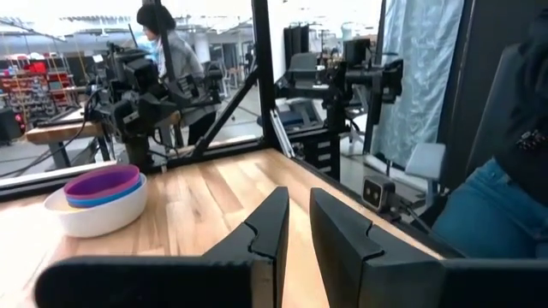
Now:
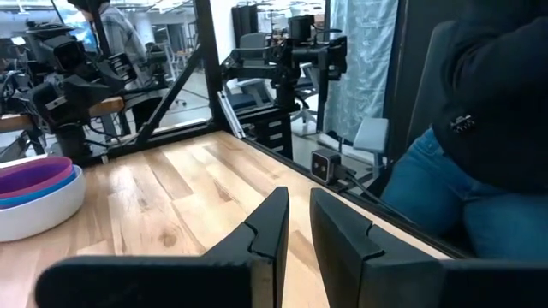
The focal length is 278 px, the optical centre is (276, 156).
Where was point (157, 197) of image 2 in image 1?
[210, 209]
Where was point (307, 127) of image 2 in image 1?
[354, 148]
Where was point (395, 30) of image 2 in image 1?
[454, 51]
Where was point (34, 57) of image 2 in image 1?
[116, 76]
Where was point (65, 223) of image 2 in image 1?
[129, 227]
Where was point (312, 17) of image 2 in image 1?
[368, 41]
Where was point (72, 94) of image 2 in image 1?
[144, 110]
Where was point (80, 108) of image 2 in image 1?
[148, 121]
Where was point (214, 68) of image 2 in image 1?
[268, 88]
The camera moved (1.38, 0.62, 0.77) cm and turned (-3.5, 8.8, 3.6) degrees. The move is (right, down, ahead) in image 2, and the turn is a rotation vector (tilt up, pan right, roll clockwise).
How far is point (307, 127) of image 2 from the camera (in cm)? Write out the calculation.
In image 1: (354, 148)
Lens distortion: small
Without the rotation = (354, 148) rotated by (3.5, -8.8, -3.6) degrees = (309, 128)
Parallax in x = 309 - 307 = 2 px, too small to triangulate
Estimated depth: about 357.6 cm
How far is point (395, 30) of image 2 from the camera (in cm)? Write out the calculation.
In image 1: (454, 51)
Lens distortion: small
Without the rotation = (454, 51) rotated by (3.5, -8.8, -3.6) degrees = (396, 31)
Parallax in x = 396 - 395 = 1 px, too small to triangulate
Estimated depth: about 203.6 cm
